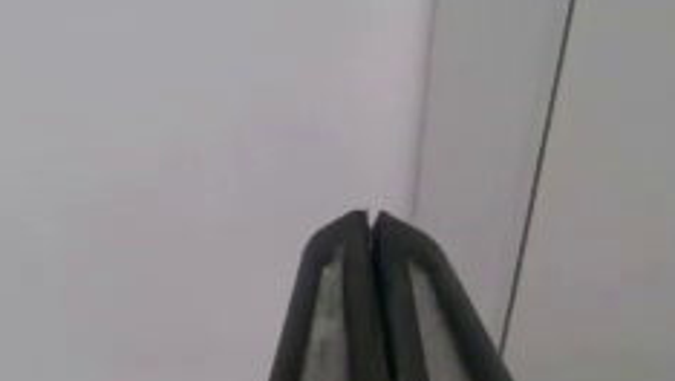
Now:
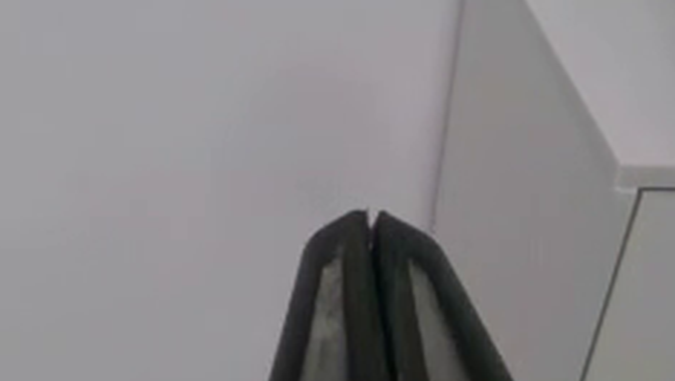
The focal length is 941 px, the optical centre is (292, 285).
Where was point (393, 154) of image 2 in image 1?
out of view
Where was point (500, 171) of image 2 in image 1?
out of view
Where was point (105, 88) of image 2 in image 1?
out of view
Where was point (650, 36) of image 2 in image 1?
out of view
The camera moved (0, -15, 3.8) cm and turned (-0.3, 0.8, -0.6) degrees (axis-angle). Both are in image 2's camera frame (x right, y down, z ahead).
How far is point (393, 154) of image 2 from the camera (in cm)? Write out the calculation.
Same point in image 1: out of view, so can't triangulate
Depth ≈ 62.5 cm
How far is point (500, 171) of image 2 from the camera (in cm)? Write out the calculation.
Same point in image 1: out of view, so can't triangulate
Depth ≈ 47.5 cm
